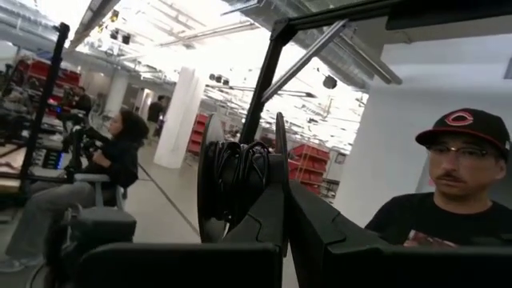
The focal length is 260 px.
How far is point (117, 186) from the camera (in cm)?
215.9
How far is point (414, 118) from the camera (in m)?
3.08
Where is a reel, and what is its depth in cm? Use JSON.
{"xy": [241, 168], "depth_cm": 11.1}
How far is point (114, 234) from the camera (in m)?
0.29
